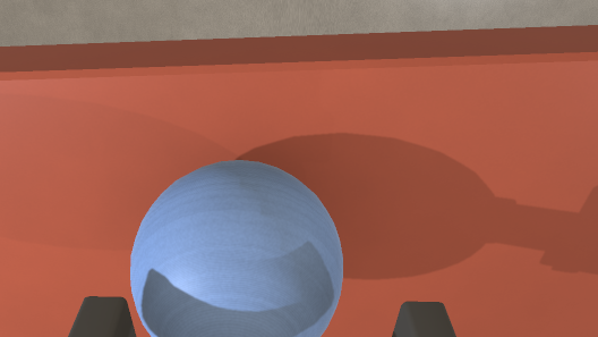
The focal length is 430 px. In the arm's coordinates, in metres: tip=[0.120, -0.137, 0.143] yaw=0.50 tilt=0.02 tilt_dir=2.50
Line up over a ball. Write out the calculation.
Ball: pixel (237, 270)
Where the gripper would land: (267, 181)
Offset right in the image ≈ -0.006 m
Offset up in the image ≈ 0.012 m (as if seen from straight overhead; perspective puts the point's pixel below the landing spot)
Image right, in the arm's axes = (cos(yaw), sin(yaw)) = (cos(0.50), sin(0.50)) = (0.878, 0.479)
Image up, in the arm's axes = (-sin(yaw), cos(yaw)) = (-0.479, 0.878)
Move = offset right * image right + offset up * image up = -0.006 * (0.878, 0.479) + 0.012 * (-0.479, 0.878) = (-0.011, 0.008) m
New position = tip + move = (0.120, -0.137) + (-0.011, 0.008) = (0.109, -0.129) m
Length of the move = sqrt((-0.011)^2 + 0.008^2) = 0.014 m
Lined up to begin with (within 0.02 m)? 0.014 < 0.02, so yes
